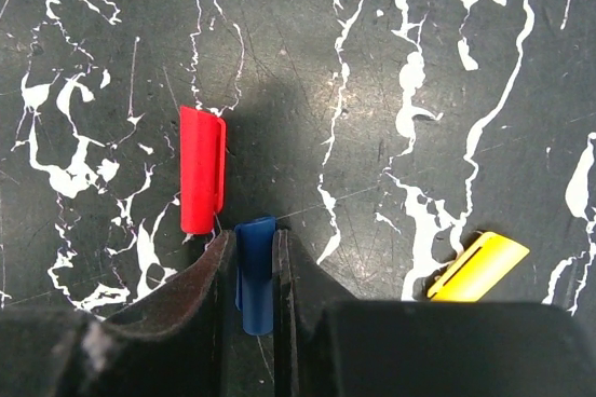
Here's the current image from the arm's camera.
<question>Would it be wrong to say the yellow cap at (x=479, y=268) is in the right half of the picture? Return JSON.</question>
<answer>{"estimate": "no"}</answer>
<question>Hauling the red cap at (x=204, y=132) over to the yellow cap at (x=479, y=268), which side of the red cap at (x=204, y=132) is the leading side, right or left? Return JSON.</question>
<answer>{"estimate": "right"}</answer>
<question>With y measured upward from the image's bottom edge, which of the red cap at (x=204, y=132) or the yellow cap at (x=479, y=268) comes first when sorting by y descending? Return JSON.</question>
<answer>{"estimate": "the red cap"}</answer>
